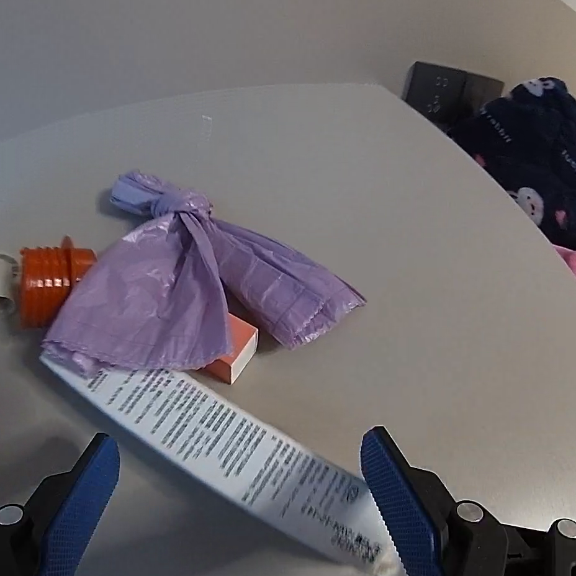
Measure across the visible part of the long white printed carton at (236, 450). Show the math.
Physical size ≈ 2.7 cm
Opposite edges: (213, 489), (256, 417)
Size in pixels = √((256 - 213)² + (489 - 417)²) = 84 px
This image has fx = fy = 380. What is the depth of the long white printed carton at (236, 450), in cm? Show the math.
Distance = focal length × physical size / size in pixels = 380 × 2.7 / 84 = 12.2 cm
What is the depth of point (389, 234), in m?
0.21
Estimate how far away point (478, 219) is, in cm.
22.5
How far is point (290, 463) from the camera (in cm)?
11.6
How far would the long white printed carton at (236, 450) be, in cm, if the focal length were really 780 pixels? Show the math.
Distance = focal length × physical size / size in pixels = 780 × 2.7 / 84 = 25.1 cm
